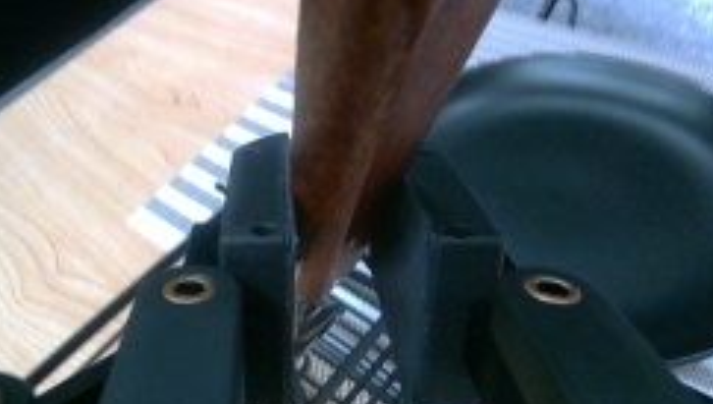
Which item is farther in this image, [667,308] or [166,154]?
[166,154]

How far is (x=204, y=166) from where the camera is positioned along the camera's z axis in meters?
0.43

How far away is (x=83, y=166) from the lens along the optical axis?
0.45 metres

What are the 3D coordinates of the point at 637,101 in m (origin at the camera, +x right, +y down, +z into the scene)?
(0.160, -0.059, 0.391)

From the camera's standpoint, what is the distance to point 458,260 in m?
0.08

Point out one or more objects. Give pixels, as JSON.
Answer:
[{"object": "reddish-brown wooden handle", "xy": [399, 16]}]

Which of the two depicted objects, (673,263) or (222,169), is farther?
(222,169)

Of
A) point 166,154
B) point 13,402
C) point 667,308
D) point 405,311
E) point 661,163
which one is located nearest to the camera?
point 13,402

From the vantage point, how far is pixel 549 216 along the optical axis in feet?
1.18

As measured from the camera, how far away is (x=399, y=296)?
0.294 ft

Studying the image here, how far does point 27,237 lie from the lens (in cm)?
40.9

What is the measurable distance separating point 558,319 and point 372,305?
0.907 feet

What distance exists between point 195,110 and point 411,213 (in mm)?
413

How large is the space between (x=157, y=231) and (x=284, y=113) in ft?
0.41

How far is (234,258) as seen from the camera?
0.07 metres

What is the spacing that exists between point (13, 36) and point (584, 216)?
970 millimetres

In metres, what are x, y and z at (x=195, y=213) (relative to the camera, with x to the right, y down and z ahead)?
(-0.104, 0.008, 0.403)

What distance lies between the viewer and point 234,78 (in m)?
0.49
